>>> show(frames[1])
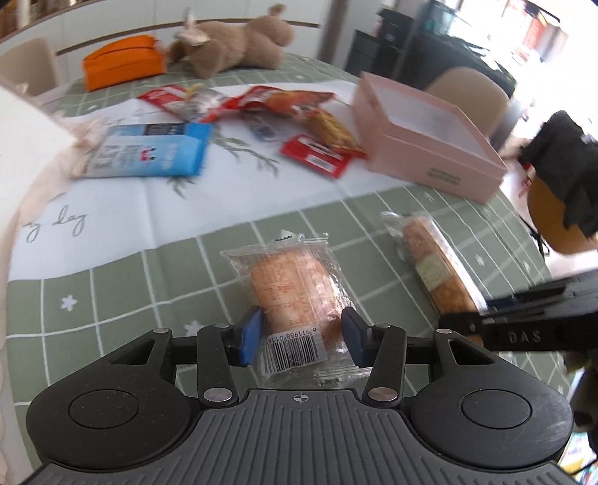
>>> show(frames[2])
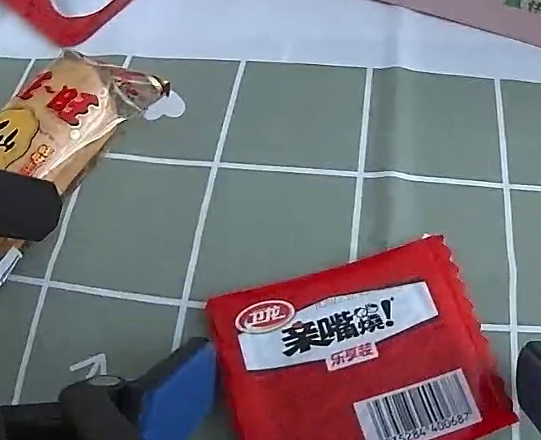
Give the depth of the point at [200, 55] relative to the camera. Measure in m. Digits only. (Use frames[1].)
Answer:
0.369
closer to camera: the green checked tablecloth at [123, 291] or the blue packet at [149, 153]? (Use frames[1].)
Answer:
green checked tablecloth
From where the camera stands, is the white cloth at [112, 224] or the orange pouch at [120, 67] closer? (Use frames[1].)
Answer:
white cloth
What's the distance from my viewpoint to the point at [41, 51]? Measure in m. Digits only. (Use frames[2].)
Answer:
0.240
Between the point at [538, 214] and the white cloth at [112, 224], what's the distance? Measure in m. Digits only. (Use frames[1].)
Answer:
1.965
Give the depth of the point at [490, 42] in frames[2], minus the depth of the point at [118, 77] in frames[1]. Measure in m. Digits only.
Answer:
-0.131
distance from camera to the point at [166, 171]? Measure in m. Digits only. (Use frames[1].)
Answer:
0.237
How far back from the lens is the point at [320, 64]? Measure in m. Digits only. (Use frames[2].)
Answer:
0.218
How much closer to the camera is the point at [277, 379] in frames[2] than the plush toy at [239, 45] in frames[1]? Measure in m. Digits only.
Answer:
0.241
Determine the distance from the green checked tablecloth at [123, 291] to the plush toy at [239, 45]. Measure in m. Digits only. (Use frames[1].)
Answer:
0.449
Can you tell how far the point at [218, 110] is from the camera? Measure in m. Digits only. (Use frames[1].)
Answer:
0.303
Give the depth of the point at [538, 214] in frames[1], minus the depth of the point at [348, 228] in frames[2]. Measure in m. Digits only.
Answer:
1.071
